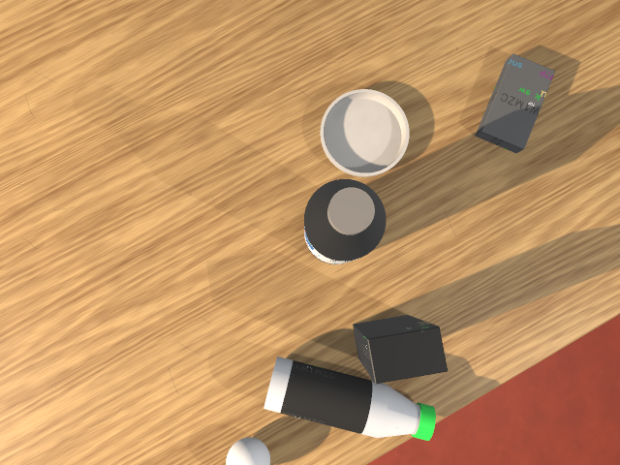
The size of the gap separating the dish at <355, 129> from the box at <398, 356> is 13.8cm.
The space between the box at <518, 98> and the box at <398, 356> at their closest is 19.2cm.
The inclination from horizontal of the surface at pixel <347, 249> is 61 degrees.
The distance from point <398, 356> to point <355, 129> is 23.1cm.
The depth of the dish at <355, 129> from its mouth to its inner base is 1.2cm.
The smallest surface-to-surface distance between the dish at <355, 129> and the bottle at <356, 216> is 2.7cm.
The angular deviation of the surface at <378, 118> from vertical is 90 degrees.
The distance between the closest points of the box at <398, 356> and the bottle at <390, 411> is 1.3cm.
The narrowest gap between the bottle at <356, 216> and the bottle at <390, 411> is 9.5cm.
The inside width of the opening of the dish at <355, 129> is 8.1cm.
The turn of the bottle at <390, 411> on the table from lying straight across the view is 14 degrees.
